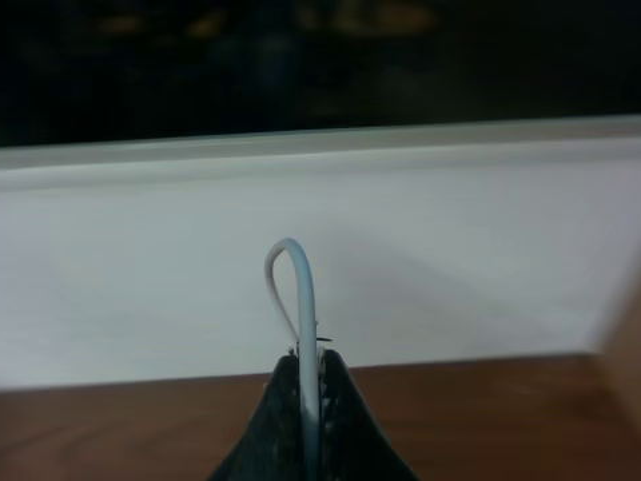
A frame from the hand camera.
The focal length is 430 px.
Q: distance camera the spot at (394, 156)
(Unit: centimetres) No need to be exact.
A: About 48 centimetres from the camera.
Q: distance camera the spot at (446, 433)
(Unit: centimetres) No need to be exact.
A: About 61 centimetres from the camera.
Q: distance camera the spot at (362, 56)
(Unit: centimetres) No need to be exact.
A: About 46 centimetres from the camera.
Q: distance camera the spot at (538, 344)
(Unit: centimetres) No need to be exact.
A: About 71 centimetres from the camera.
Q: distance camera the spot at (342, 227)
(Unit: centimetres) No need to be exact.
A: About 52 centimetres from the camera.
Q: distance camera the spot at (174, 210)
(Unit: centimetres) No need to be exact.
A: About 48 centimetres from the camera.
